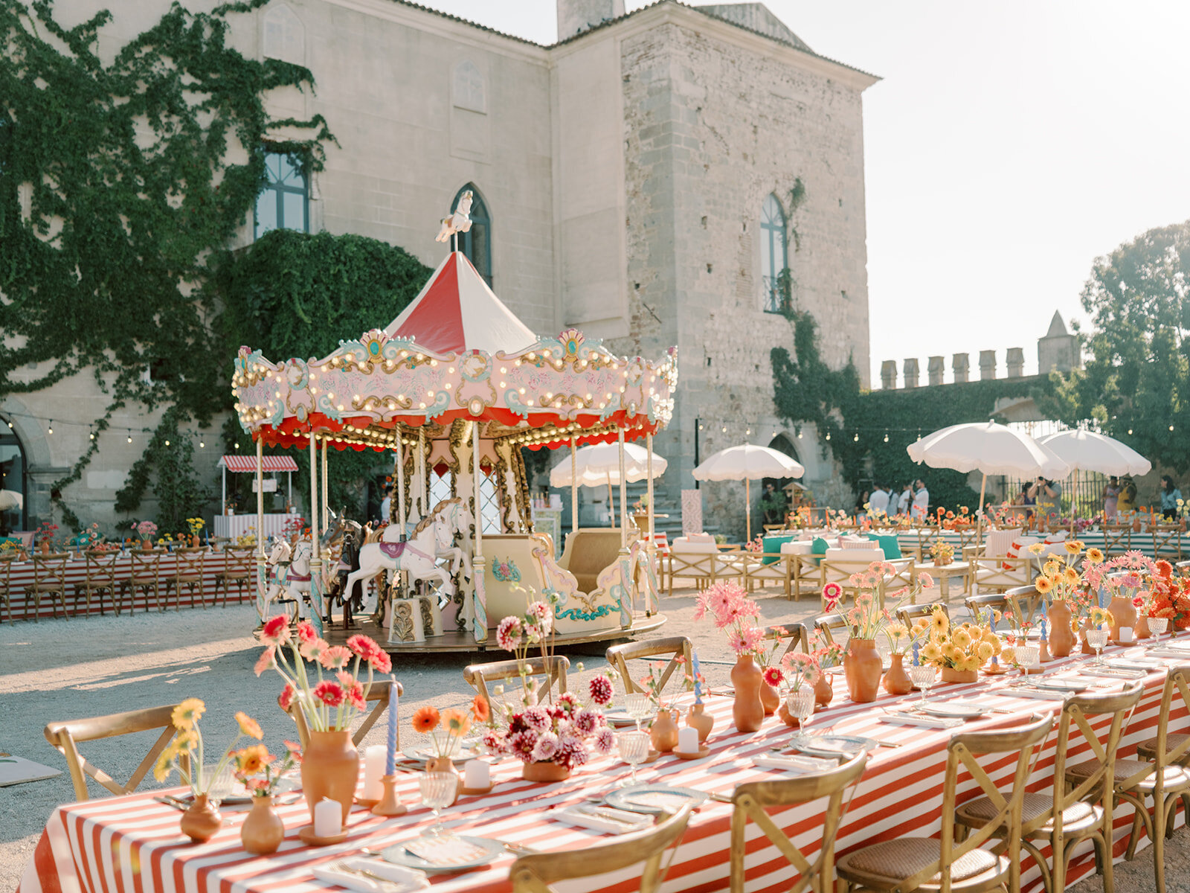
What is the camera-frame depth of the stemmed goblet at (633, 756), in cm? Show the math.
Edge pixels: (625, 732), (634, 784)
True span parallel to the image plane ≈ 15.7 cm
Apparent span = √((634 − 625)² + (784 − 732)²) = 53 px
Focal length ≈ 1070 px
Depth = focal length × true span ÷ apparent span = 1070 × 15.7 ÷ 53 = 317.0 cm
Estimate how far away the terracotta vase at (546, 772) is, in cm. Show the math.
Edge pixels: (522, 772), (570, 772)
True span parallel to the image plane ≈ 14.7 cm
Apparent span = 570 − 522 = 48 px
Depth = focal length × true span ÷ apparent span = 1070 × 14.7 ÷ 48 = 327.7 cm
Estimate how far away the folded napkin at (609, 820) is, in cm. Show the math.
Edge pixels: (557, 809), (647, 828)
True span parallel to the image plane ≈ 24.4 cm
Apparent span = √((647 − 557)² + (828 − 809)²) = 92 px
Depth = focal length × true span ÷ apparent span = 1070 × 24.4 ÷ 92 = 283.8 cm
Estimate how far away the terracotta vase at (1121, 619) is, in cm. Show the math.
Edge pixels: (1118, 595), (1124, 644)
True span parallel to the image plane ≈ 26.1 cm
Apparent span = √((1124 − 1118)² + (644 − 595)²) = 49 px
Depth = focal length × true span ÷ apparent span = 1070 × 26.1 ÷ 49 = 569.9 cm
